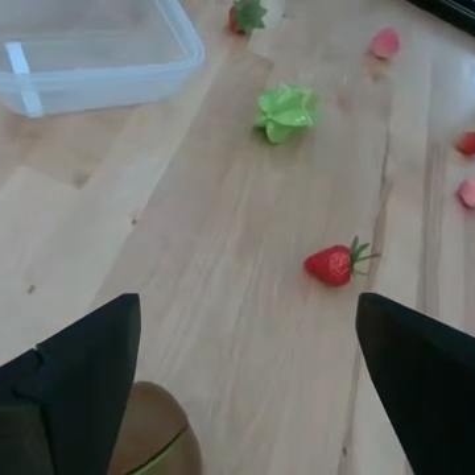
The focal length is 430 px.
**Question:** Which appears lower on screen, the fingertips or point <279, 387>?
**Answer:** Point <279, 387>.

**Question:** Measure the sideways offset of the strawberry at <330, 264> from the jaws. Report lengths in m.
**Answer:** Right by 0.076 m.

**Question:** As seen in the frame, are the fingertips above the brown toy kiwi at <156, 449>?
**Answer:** Yes.

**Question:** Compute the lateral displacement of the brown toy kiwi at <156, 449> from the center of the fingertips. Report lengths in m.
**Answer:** Left by 0.038 m.

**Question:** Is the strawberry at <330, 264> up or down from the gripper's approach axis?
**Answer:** Down.

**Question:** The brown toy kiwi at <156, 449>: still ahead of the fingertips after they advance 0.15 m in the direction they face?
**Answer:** No.

